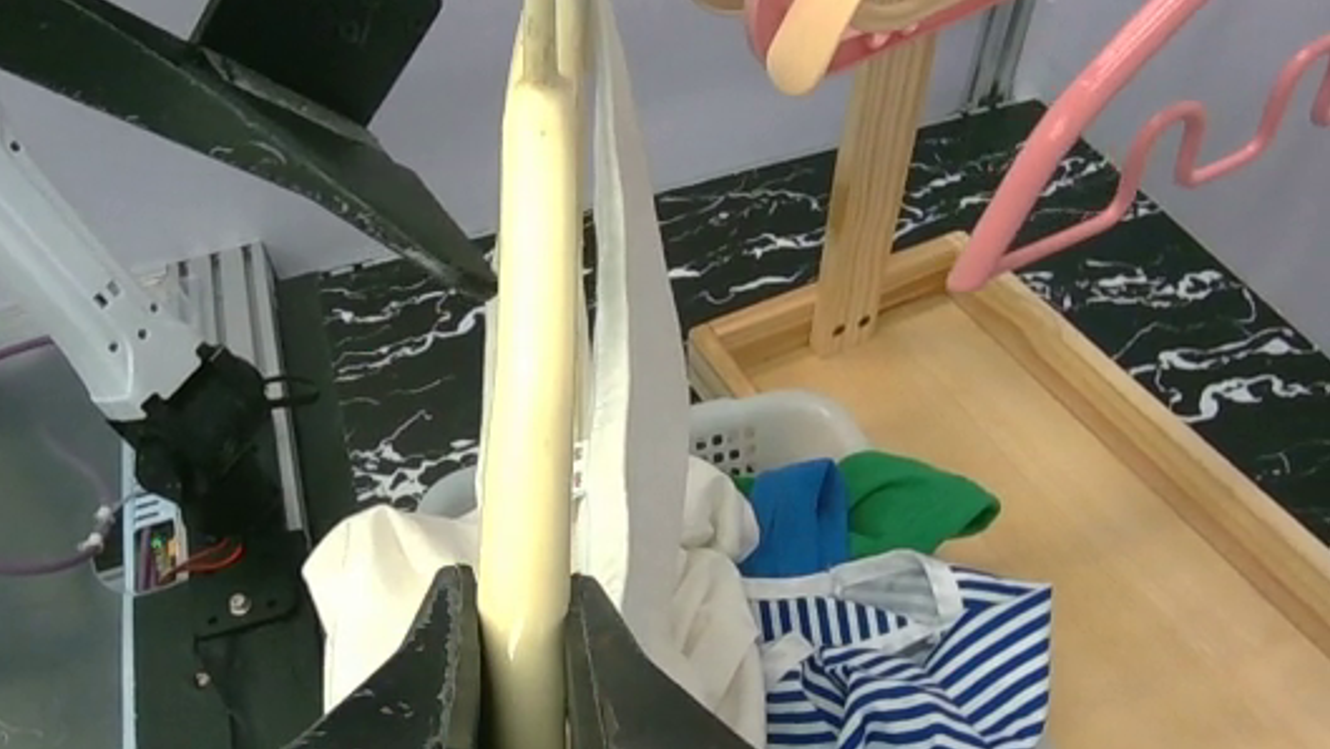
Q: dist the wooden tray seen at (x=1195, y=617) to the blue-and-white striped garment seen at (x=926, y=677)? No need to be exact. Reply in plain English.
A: The distance is about 10 in.
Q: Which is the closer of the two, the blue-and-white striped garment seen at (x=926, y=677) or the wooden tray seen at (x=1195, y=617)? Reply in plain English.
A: The blue-and-white striped garment, I think.
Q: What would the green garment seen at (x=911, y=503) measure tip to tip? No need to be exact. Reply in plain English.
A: It measures roughly 3 in.
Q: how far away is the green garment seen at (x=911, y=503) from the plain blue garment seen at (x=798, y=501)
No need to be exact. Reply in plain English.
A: About 2 in, straight-line.
